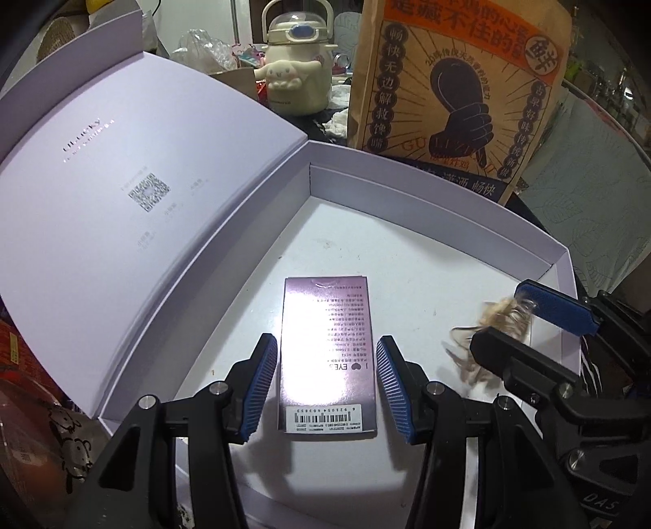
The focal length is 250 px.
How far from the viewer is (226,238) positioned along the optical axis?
0.422ft

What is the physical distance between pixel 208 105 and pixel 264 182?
3.15 inches

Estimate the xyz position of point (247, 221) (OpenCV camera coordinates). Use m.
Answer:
(-0.045, -0.032, 0.141)

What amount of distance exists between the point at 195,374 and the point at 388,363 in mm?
113

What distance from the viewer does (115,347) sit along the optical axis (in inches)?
3.14

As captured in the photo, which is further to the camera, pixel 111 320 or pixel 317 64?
pixel 317 64

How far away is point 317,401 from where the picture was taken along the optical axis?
11.1cm

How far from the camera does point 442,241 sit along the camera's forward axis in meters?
0.18

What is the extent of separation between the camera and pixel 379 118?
14.2 cm

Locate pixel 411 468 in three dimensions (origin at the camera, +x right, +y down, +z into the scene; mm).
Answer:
(49, 109, 104)

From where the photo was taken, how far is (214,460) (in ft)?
0.15

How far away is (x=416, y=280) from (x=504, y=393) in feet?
0.34

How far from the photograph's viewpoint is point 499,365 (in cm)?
7.7

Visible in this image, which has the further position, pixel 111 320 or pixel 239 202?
pixel 239 202

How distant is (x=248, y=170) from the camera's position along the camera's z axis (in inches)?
5.33

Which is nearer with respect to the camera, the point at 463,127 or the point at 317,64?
the point at 463,127

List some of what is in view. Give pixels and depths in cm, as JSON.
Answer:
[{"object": "open white box", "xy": [407, 244], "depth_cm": 18.4}, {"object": "purple carton", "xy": [328, 354], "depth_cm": 12.3}]

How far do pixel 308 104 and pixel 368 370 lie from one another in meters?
0.33
